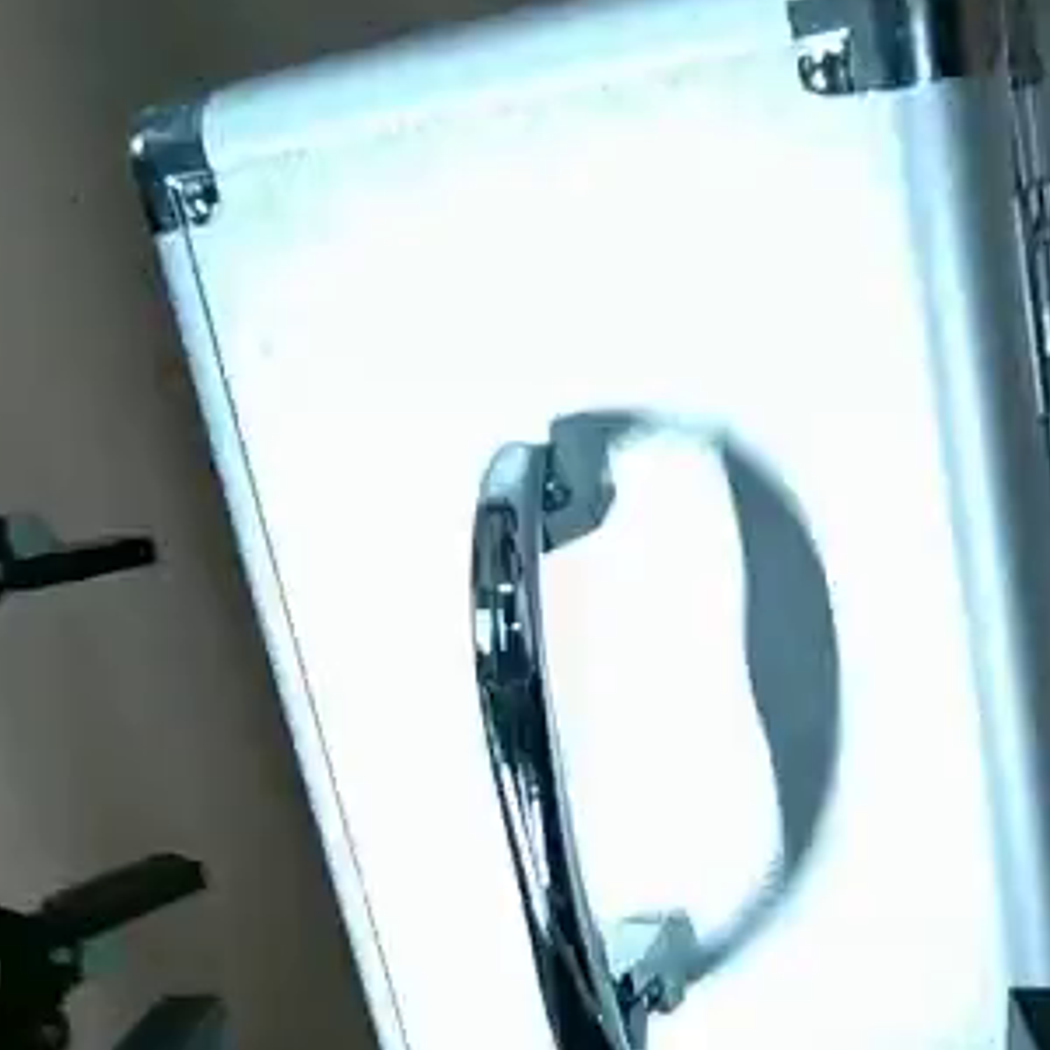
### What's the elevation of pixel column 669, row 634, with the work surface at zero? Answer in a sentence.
Its height is 0.155 meters.

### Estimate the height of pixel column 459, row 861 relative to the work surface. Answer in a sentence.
Its height is 0.157 meters.

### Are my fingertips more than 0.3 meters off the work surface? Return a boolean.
false

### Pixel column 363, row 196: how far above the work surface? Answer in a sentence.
It's 0.157 meters up.

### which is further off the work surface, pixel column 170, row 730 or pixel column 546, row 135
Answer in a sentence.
Pixel column 546, row 135 is higher.

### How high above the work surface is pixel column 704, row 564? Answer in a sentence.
Its height is 0.154 meters.

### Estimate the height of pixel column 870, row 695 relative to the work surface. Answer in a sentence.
It's 0.153 meters up.

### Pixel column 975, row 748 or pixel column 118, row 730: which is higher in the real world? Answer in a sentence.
It's pixel column 975, row 748.

